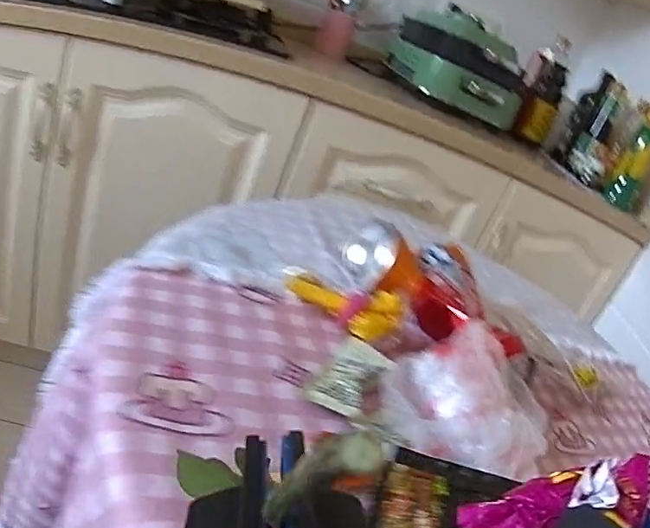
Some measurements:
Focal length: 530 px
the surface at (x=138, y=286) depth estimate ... 33 cm
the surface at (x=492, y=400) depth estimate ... 28 cm
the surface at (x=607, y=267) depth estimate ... 109 cm
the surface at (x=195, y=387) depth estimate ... 27 cm
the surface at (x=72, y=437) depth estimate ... 30 cm
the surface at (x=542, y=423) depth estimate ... 29 cm
